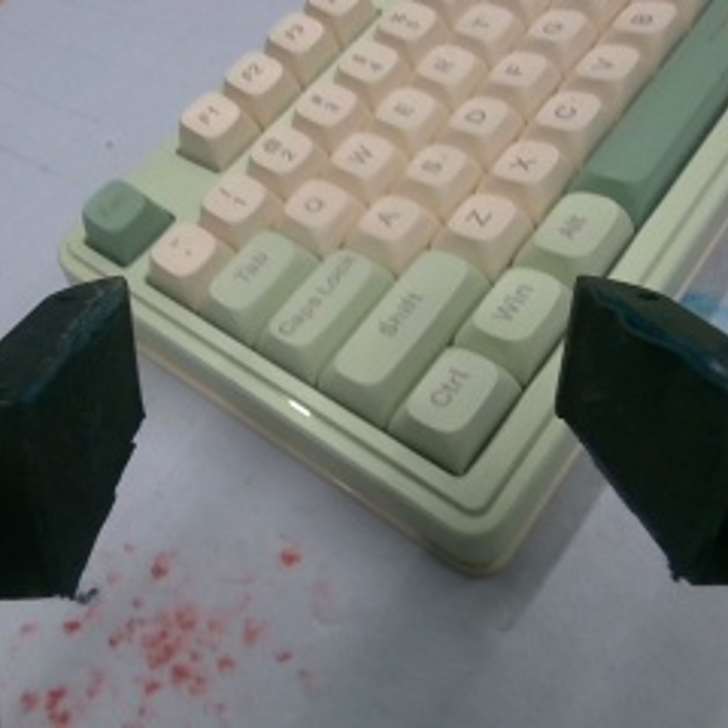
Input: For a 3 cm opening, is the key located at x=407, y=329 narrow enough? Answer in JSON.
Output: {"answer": true}
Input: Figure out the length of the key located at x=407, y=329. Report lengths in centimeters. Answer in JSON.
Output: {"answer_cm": 4.0}
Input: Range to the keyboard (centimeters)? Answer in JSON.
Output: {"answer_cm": 16.0}
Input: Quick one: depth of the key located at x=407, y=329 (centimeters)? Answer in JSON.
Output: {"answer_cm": 13.7}
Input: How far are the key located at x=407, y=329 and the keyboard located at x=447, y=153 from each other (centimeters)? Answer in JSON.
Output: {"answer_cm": 5.1}
